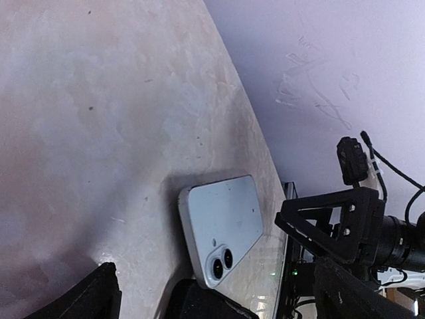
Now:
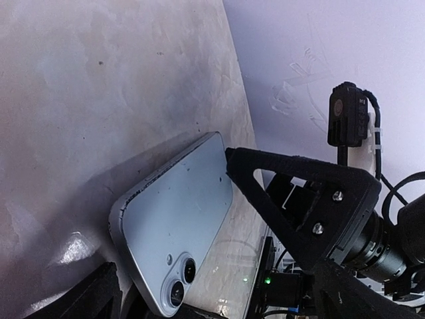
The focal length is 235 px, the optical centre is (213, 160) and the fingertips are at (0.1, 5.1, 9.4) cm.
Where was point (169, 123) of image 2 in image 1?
[169, 145]
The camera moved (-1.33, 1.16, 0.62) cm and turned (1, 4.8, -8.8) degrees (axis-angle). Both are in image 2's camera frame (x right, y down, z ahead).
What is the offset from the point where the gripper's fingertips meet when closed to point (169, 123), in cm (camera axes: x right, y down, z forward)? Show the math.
In image 1: (169, 145)
Lens distortion: small
With the camera's turn undone = (169, 145) rotated by (-1, -4.8, 8.8) degrees = (151, 141)
Parallax in x = 151 − 169 = -18 px
Pixels from centre = 151 − 213 = -62 px
Depth = (focal length × move right − pixels from centre × move ahead) ÷ parallax = (235 × (-1.33) − (-62) × 0.62) ÷ (-18) = (-312.55 − (-38.44)) ÷ (-18) = -274.11 ÷ (-18) = 15.2 cm
Right of the camera = (x − centre x) × depth ÷ focal length = (169 − 213) × 15.2 ÷ 235 = -2.8 cm
Down from the camera = (y − centre y) × depth ÷ focal length = (123 − 160) × 15.2 ÷ 235 = -2.4 cm
Offset = (right, down, depth) − fingertips = (-2.8, -2.4, 15.2) − (0.1, 5.1, 9.4) = (-2.9, -7.5, 5.8) cm
Would the fingertips close on that exact spot? no
